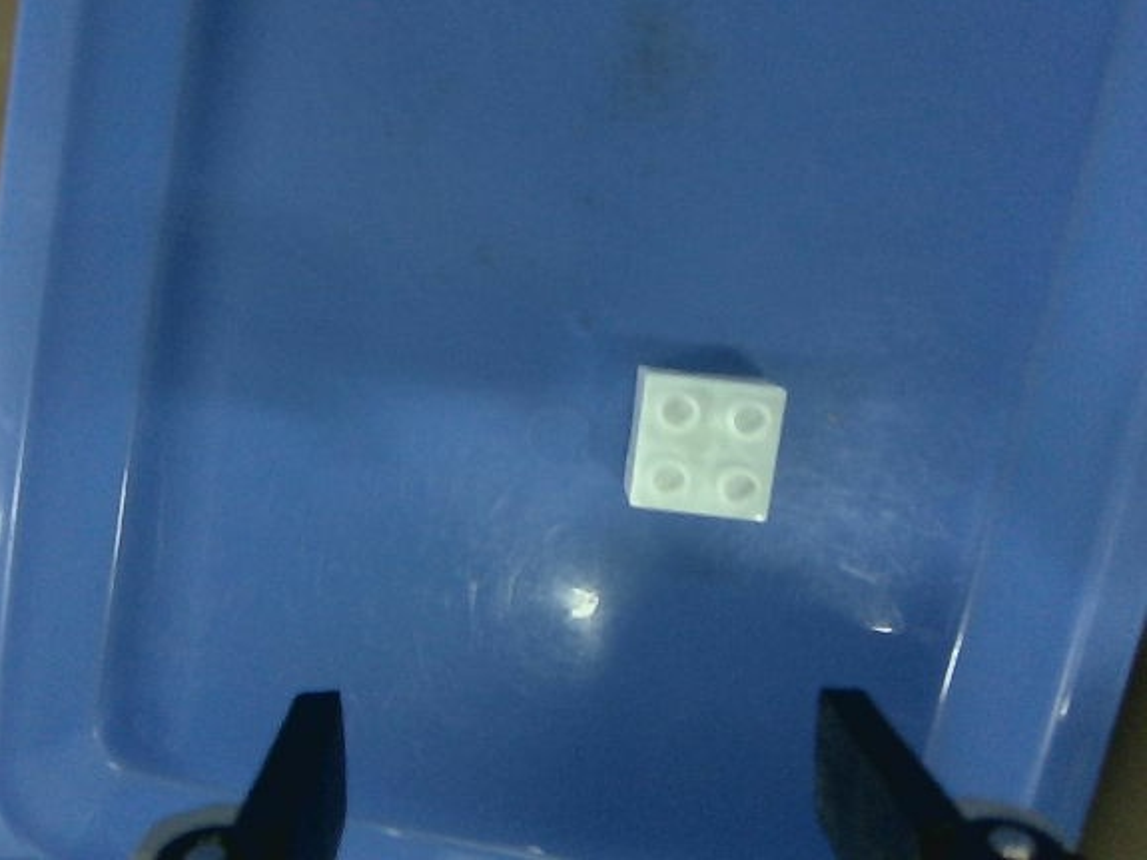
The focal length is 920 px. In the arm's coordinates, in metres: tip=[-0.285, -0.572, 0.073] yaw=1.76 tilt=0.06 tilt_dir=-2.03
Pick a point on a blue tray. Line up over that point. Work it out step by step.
Blue tray: pixel (374, 182)
Where the gripper would land: (578, 580)
Error right in the picture ≈ -0.049 m
Error up in the picture ≈ 0.103 m
Picture right, in the arm's axes = (cos(yaw), sin(yaw)) = (cos(1.76), sin(1.76)) = (-0.188, 0.982)
Picture up, in the arm's axes = (-sin(yaw), cos(yaw)) = (-0.982, -0.188)
Move = error right × picture right + error up × picture up = -0.049 × (-0.188, 0.982) + 0.103 × (-0.982, -0.188) = (-0.092, -0.067) m
Goal = tip + move = (-0.285, -0.572) + (-0.092, -0.067) = (-0.377, -0.639) m
Length of the move = √((-0.092)² + (-0.067)²) = 0.114 m
Lined up before moving (within 0.02 m)? 0.114 ≥ 0.02, so no
